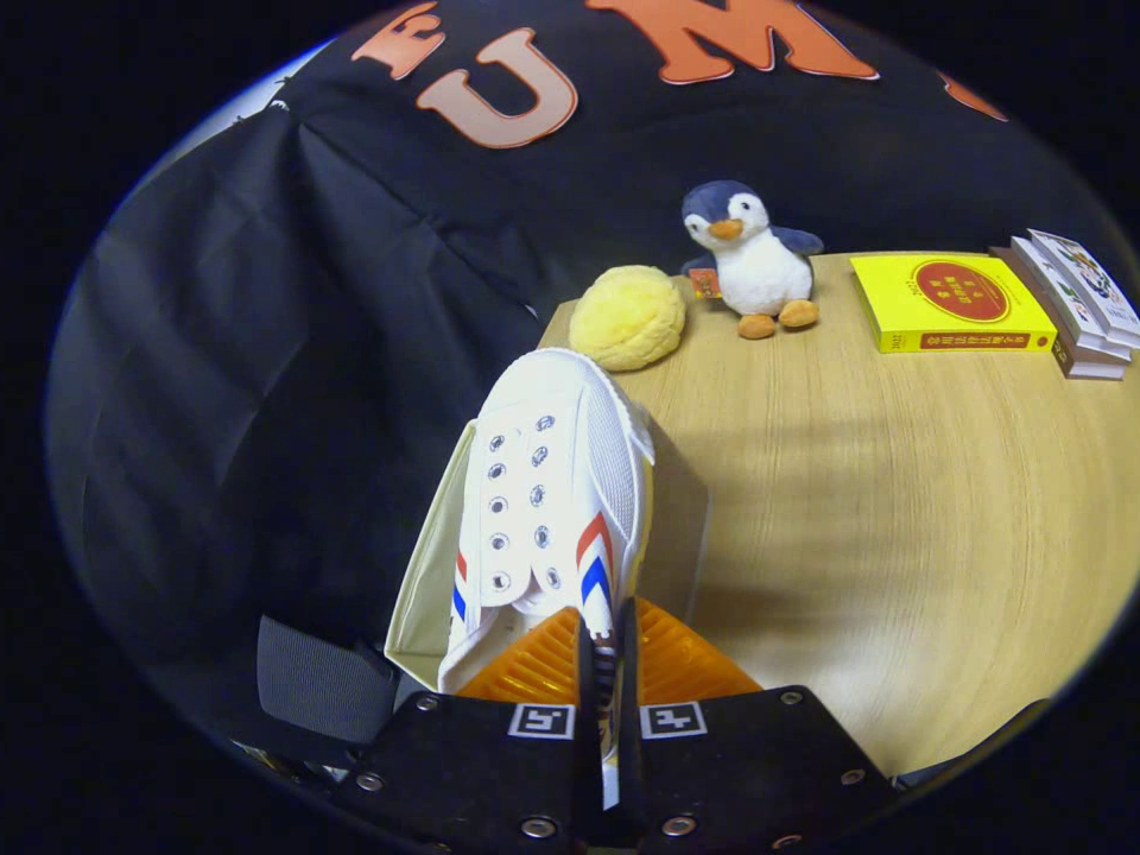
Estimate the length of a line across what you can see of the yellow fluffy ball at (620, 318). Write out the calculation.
Actual span ~ 14.7 cm
Opposite edges: (570, 318), (684, 318)
Span in the image = 684 - 570 = 114 px
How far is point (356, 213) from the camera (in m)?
0.60
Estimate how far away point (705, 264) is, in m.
0.44
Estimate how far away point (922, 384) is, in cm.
31.2
